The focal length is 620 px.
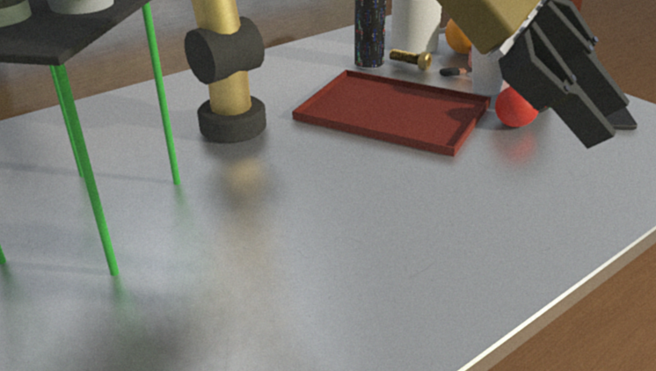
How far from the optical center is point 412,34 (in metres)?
1.13

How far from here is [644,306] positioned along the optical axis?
1772 millimetres

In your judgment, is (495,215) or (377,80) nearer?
(495,215)

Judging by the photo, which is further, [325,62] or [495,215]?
[325,62]

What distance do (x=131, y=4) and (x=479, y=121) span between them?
526 mm

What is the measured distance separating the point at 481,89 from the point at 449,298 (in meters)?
0.49

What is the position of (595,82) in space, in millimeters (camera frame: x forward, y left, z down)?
(476, -208, -80)

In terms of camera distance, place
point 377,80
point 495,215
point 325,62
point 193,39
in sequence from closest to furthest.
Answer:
point 495,215 < point 193,39 < point 377,80 < point 325,62

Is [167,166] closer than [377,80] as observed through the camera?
Yes

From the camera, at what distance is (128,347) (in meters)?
0.56

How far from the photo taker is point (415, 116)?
930mm

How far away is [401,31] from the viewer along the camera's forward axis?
114.1cm

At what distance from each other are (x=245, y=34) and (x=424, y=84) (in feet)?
1.05

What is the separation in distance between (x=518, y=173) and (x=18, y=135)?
0.70 meters

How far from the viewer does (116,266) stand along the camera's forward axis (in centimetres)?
64.1

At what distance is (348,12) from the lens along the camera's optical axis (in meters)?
1.44

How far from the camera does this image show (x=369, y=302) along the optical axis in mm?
603

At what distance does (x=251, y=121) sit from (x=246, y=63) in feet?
0.26

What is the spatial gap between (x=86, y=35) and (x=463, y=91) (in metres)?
0.61

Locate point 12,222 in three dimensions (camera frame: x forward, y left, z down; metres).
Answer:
(0.726, 0.364, 0.043)

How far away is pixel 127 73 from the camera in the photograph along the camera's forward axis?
46.15 inches

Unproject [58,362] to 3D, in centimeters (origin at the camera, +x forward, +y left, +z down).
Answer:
(55.0, 23.6, 15.5)

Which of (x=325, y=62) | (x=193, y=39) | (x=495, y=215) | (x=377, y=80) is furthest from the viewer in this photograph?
(x=325, y=62)
